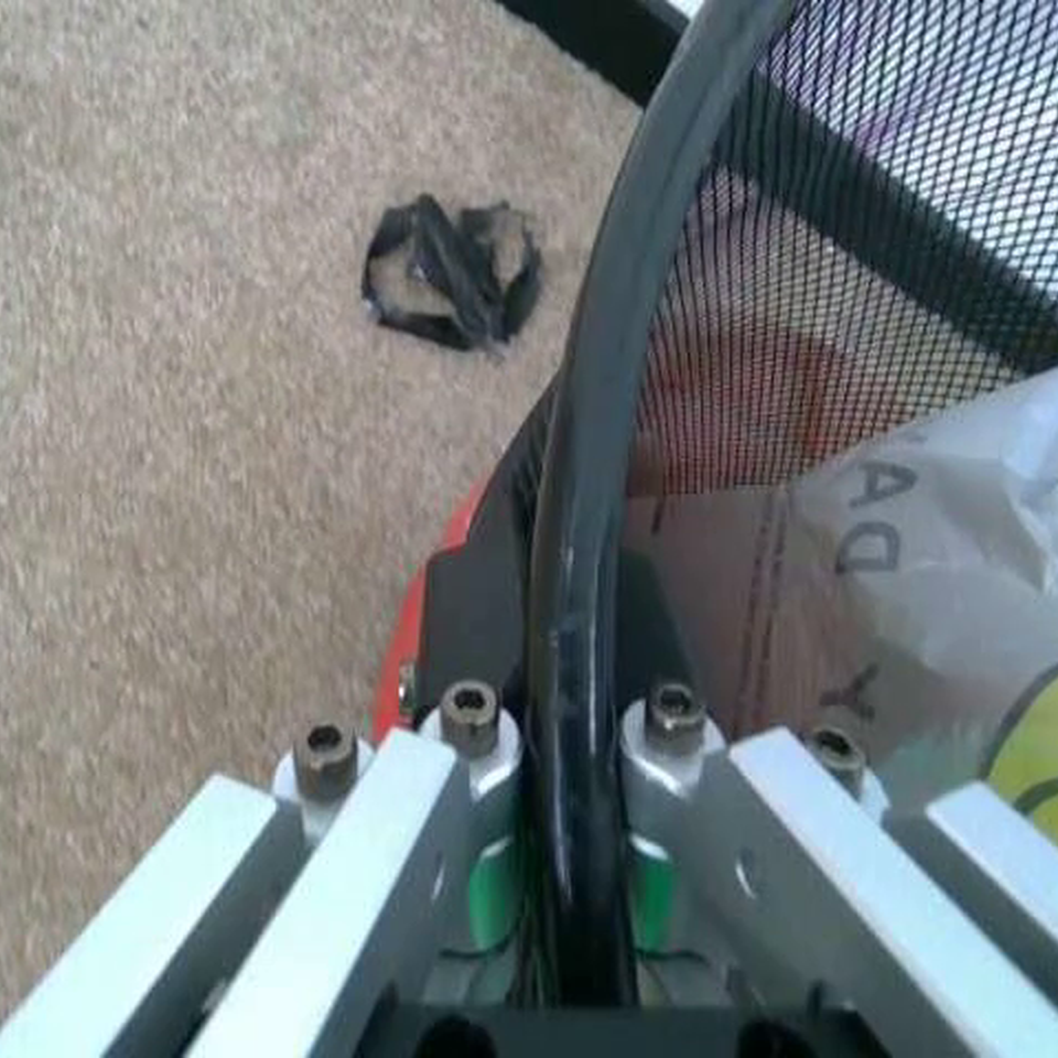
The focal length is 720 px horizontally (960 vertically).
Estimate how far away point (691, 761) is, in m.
0.089
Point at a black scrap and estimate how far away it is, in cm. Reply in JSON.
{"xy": [452, 258], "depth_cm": 37.3}
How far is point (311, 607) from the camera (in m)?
0.315
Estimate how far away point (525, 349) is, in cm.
38.0
